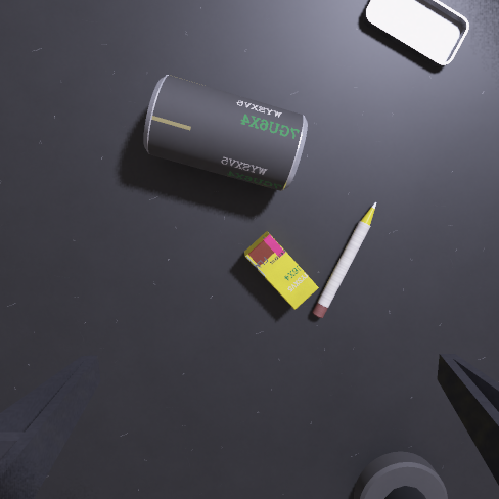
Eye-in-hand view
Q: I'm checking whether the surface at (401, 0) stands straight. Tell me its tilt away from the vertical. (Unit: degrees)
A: 90 deg
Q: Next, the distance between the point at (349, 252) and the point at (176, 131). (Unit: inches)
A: 7.5 inches
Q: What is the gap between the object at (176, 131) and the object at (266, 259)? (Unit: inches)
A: 1.5 inches
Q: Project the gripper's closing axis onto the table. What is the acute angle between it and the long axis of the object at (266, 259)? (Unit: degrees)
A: 48 deg
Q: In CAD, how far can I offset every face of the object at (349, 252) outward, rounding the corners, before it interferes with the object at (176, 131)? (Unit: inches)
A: 3.1 inches
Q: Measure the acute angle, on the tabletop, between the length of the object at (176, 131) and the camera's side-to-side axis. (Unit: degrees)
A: 15 deg
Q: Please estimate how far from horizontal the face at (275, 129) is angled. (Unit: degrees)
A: 21 deg
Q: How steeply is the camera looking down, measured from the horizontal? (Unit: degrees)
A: 81 deg
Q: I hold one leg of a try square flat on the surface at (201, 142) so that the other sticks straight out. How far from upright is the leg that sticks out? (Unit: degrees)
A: 25 deg
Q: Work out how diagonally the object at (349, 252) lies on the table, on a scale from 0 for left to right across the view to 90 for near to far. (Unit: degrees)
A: 63 deg
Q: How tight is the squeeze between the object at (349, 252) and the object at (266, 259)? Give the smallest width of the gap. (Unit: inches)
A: 0.5 inches
